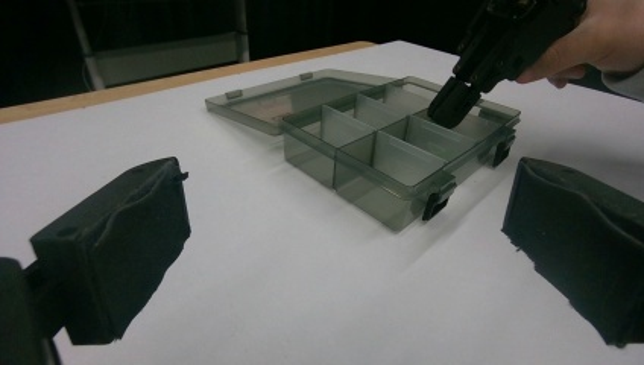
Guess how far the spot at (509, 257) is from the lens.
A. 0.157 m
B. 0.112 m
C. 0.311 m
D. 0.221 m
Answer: D
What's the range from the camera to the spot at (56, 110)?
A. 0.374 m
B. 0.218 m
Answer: A
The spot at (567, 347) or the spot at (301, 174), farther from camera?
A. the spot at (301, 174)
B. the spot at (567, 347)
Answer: A
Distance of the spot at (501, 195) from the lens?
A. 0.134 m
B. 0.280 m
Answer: B
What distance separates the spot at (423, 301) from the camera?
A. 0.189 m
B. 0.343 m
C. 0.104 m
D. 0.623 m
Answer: A
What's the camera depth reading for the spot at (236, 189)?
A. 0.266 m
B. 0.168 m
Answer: A
